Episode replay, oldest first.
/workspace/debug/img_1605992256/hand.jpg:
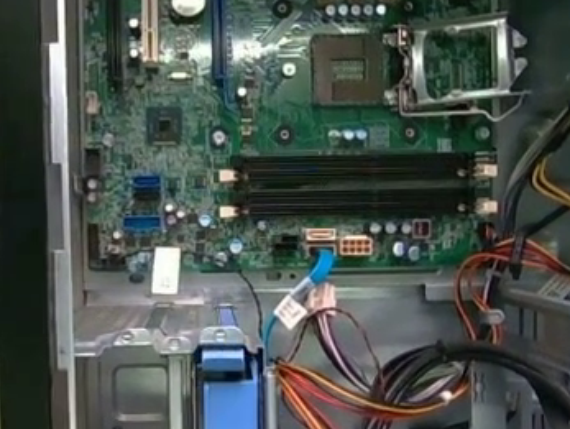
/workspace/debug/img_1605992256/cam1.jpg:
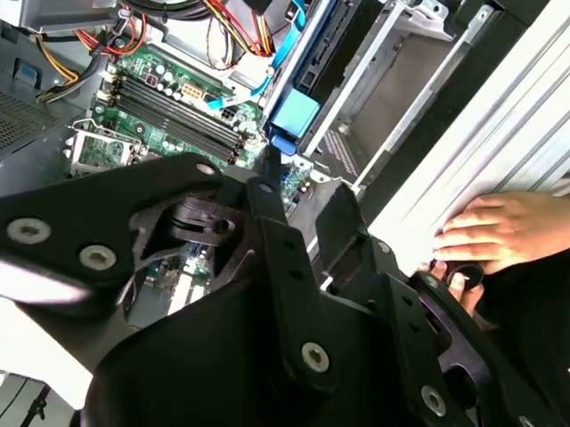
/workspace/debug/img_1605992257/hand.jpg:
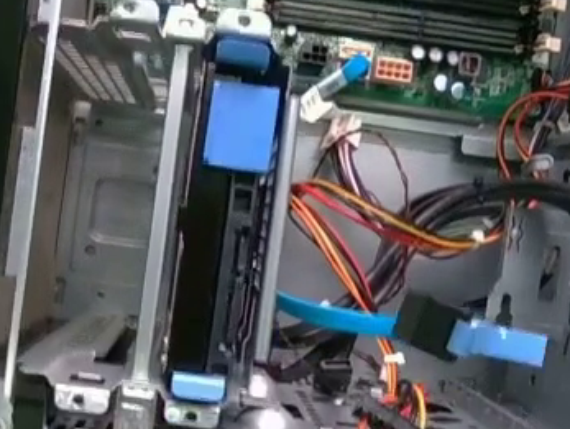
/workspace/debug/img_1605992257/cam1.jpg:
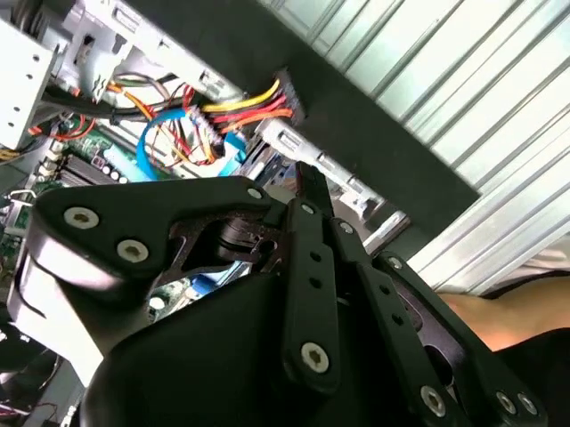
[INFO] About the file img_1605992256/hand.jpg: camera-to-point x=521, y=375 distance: 0.336 m
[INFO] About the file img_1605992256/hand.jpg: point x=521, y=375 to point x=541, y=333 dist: 0.030 m
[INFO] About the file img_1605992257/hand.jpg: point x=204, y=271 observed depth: 0.206 m
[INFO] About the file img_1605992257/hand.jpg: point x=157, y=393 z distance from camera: 0.204 m
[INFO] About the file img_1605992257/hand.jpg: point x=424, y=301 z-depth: 0.165 m
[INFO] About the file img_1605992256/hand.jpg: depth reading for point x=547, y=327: 0.345 m
